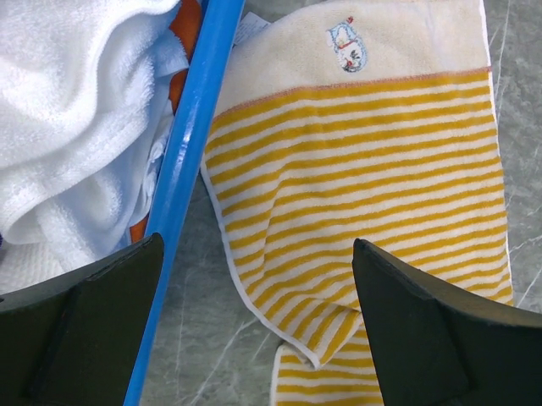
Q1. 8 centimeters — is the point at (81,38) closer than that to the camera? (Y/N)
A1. N.

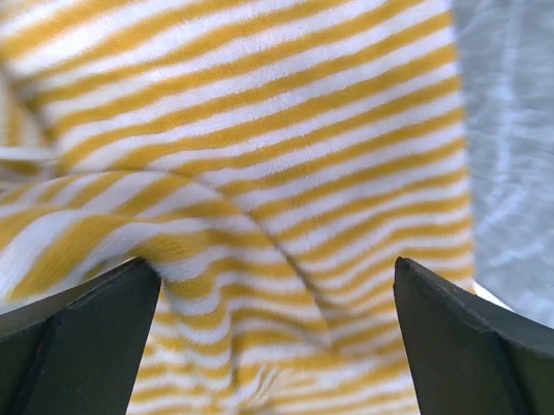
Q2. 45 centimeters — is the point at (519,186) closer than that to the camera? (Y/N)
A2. Y.

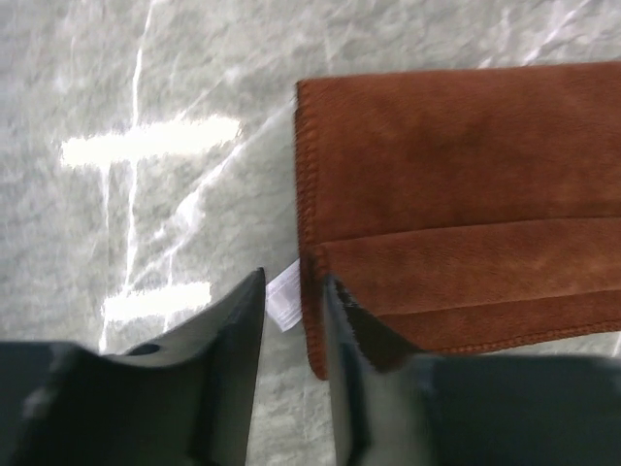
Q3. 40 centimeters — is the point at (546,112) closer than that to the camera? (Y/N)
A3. Y.

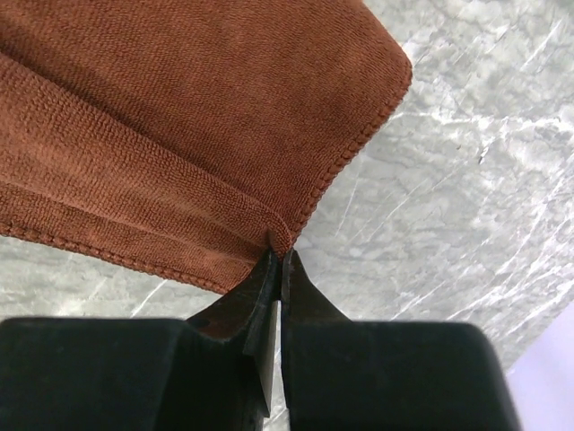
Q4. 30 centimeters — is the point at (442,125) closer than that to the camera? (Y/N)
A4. Y.

